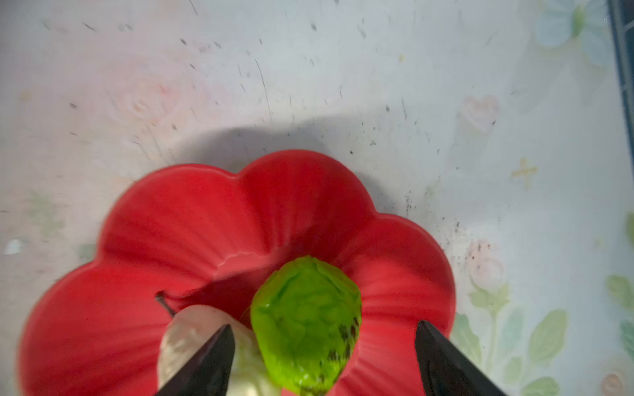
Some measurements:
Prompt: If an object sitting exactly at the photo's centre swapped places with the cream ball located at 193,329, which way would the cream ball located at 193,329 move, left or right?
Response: right

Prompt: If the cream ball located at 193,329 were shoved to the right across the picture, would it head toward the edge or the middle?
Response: the middle

